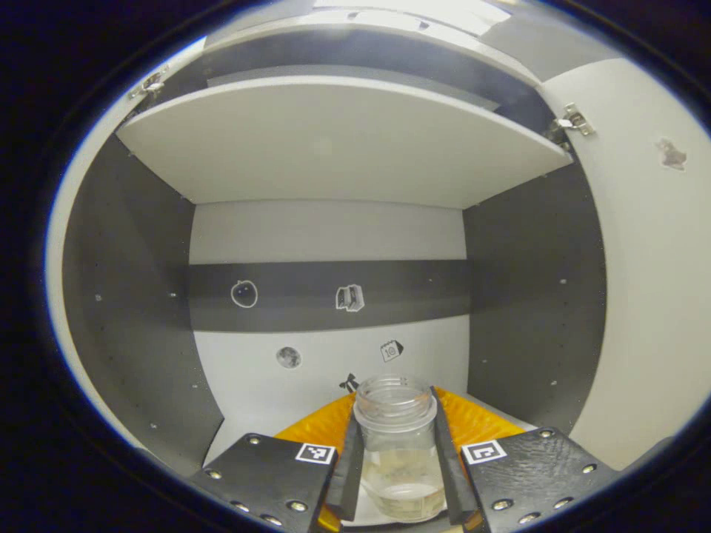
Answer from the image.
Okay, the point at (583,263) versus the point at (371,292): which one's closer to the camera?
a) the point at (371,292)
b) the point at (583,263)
b

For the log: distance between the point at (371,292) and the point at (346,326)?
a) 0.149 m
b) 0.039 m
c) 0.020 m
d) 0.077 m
d

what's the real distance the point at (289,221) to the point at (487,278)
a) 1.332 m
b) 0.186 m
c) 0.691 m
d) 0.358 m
d

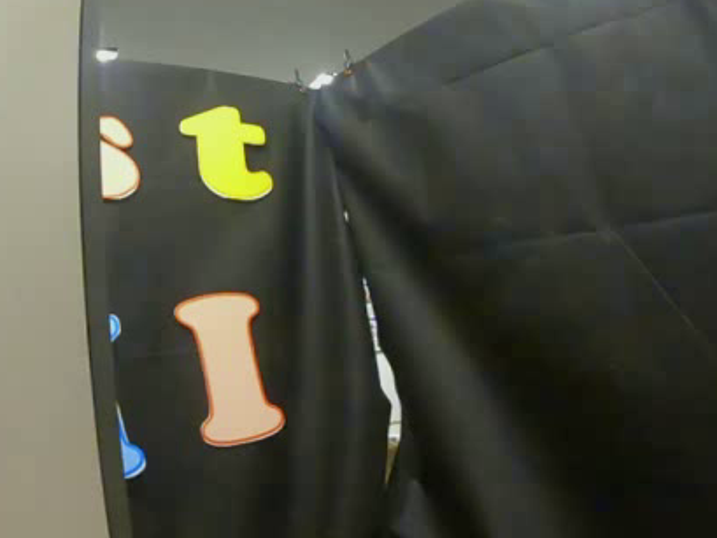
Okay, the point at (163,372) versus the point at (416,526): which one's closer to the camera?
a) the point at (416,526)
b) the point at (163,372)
b

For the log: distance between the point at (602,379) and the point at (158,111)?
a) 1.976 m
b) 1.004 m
b

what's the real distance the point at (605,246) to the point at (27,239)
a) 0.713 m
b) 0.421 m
a

